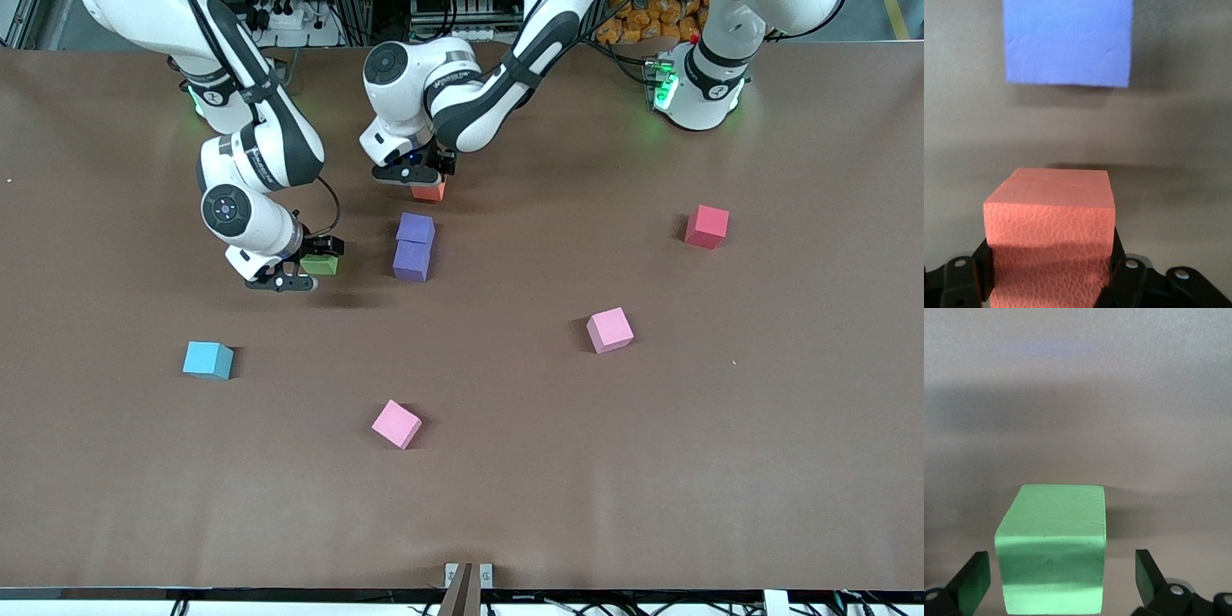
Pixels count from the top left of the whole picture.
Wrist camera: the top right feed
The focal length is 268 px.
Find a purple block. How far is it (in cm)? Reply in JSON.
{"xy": [1068, 29], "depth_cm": 14.0}
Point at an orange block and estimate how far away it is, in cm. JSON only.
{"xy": [1049, 212], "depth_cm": 11.4}
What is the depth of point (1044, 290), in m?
0.121
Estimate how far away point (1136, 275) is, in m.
0.106
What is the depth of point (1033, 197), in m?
0.122
